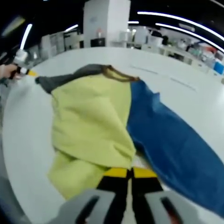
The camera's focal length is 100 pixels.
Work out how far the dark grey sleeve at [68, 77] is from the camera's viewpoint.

34.4 cm from the camera.

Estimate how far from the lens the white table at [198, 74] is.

Approximately 42.3 cm.

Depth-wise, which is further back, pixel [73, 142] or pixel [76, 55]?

That's pixel [76, 55].

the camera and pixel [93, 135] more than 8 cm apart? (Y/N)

Y

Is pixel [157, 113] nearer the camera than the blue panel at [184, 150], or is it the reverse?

the blue panel at [184, 150]

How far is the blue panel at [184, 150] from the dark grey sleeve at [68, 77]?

42.0 cm or so.

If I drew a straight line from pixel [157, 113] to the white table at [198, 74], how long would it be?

Around 59.1 cm, point to point.

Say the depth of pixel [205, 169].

Its depth is about 8.3 cm.

